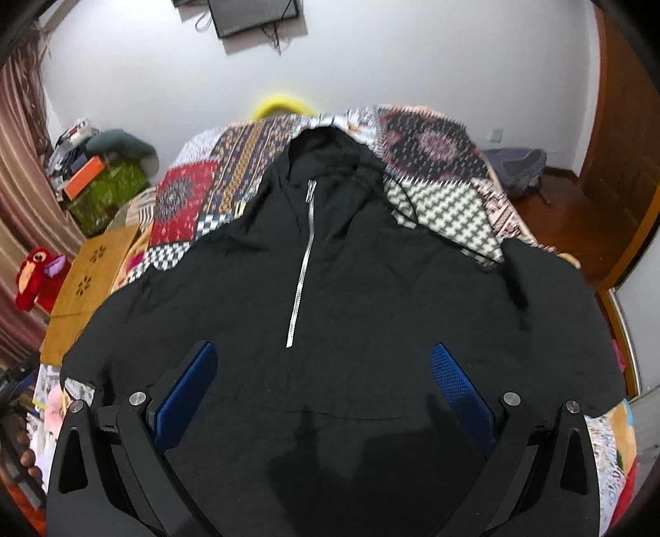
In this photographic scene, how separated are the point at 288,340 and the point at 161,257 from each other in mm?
338

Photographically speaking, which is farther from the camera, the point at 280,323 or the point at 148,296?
the point at 148,296

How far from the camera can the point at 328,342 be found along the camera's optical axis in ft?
0.792

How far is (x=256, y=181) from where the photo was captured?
443 millimetres

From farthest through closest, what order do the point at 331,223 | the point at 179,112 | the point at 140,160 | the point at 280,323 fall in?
the point at 140,160
the point at 179,112
the point at 331,223
the point at 280,323

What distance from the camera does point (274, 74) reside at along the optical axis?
3.111 ft

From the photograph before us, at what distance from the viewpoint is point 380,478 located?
0.147m

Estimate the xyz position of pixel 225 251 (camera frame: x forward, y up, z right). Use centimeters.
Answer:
(31.4, 2.8, -12.5)

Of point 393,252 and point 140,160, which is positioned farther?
point 140,160

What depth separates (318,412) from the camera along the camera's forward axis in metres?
0.198

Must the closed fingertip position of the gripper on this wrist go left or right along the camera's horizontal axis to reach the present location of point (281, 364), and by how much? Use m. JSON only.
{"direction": "left", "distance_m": 0.040}

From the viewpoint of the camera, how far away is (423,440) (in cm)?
16.1

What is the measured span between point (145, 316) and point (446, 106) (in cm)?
149.0

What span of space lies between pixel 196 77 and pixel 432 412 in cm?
154.0

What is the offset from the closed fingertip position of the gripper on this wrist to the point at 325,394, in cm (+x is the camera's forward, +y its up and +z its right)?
(7.9, -7.1, 0.2)

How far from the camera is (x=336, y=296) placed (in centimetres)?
26.8

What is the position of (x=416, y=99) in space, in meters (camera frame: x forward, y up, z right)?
(1.012, 0.884, 0.478)

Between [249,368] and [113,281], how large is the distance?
1.875ft

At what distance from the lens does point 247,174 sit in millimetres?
480

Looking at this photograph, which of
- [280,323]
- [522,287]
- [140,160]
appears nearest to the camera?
[522,287]

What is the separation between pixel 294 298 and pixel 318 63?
1.199m

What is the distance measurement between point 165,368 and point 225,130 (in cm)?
57.4

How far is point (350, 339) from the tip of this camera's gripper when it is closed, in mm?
116

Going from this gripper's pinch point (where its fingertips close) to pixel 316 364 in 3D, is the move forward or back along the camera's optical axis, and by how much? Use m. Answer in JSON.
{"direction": "forward", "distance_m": 0.100}

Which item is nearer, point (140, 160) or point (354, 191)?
point (354, 191)

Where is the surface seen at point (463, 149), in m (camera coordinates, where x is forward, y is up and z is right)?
(0.462, 0.278, 0.318)

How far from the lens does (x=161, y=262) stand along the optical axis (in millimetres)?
414
